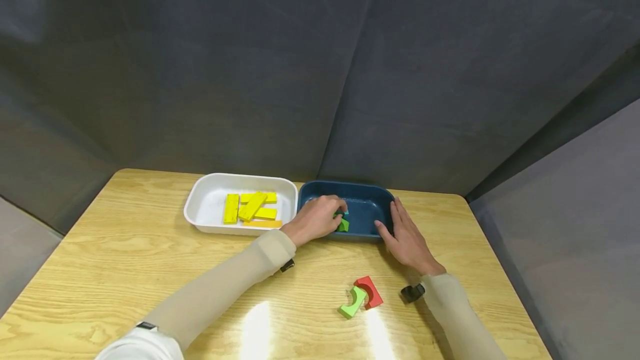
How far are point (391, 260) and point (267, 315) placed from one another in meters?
0.298

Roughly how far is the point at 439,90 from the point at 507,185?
391mm

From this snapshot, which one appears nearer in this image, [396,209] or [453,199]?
[396,209]

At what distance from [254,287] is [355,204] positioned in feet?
1.052

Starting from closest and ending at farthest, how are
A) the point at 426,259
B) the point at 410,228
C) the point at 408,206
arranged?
the point at 426,259, the point at 410,228, the point at 408,206

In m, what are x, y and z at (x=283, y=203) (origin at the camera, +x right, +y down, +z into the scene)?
(-0.073, 0.070, 0.643)

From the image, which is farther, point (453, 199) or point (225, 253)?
point (453, 199)

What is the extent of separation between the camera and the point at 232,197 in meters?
0.622

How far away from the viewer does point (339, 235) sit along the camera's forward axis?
0.583 metres

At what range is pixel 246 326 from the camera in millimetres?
450

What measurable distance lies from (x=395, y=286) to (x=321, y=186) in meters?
0.302

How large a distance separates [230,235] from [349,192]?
0.319m

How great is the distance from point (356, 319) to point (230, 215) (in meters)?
0.364

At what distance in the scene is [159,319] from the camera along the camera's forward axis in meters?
0.321

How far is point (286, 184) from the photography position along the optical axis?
2.147 feet

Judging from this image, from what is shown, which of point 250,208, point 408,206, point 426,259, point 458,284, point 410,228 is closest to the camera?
point 458,284

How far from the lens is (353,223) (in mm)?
606

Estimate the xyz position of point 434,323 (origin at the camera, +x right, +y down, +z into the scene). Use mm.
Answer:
(241, 315, 480)

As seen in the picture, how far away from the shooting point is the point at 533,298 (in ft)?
1.812

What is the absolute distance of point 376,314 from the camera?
48.1 centimetres

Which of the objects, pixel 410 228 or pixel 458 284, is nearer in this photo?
pixel 458 284

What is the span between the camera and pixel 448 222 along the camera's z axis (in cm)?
65.0

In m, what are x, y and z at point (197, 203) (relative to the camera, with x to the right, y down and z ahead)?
(-0.275, 0.065, 0.591)
